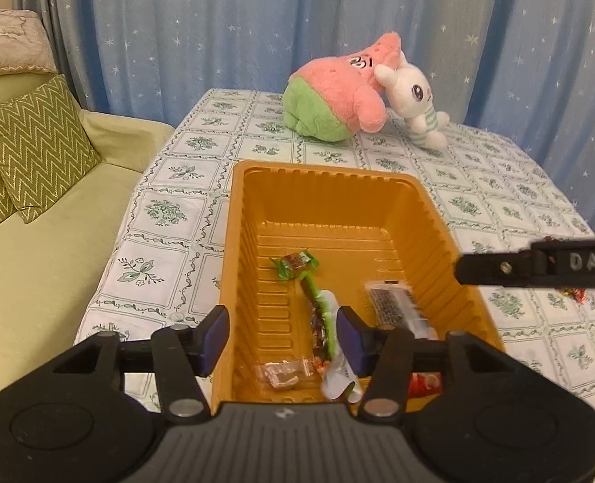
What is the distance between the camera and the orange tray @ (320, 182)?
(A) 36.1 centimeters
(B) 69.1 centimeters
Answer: A
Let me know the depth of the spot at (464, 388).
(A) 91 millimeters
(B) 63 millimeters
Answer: B
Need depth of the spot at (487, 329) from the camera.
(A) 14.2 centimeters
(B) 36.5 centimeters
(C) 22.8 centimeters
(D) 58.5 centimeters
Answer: C
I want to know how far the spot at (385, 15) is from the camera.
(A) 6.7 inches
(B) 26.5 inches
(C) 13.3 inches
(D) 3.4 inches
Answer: B
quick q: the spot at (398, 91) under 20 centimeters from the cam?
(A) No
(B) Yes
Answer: A
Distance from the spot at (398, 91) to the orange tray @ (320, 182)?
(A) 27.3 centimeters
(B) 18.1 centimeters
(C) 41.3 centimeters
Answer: A
